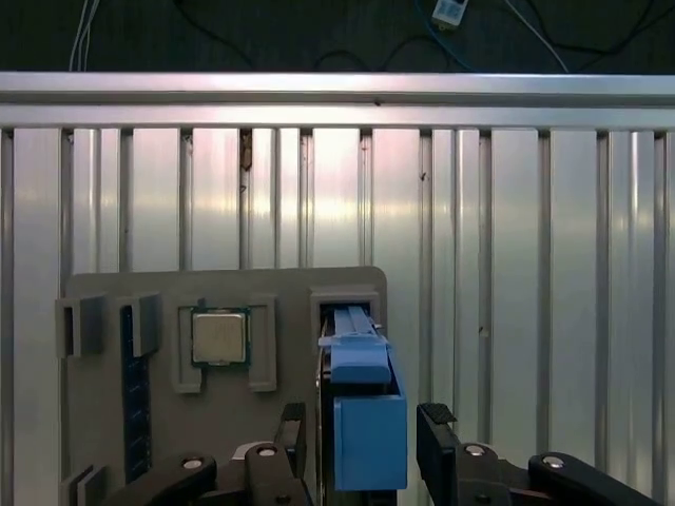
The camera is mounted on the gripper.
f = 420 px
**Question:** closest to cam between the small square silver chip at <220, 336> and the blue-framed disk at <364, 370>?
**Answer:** the blue-framed disk

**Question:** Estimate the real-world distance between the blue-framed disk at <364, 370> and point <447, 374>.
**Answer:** about 18.3 cm

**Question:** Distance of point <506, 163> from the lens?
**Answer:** about 27.9 cm

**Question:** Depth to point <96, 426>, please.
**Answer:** about 26.9 cm

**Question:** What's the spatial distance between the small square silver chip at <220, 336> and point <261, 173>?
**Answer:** about 10.9 cm

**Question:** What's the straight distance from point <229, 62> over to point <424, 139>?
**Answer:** about 100.1 cm

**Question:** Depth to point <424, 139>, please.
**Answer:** about 28.3 cm

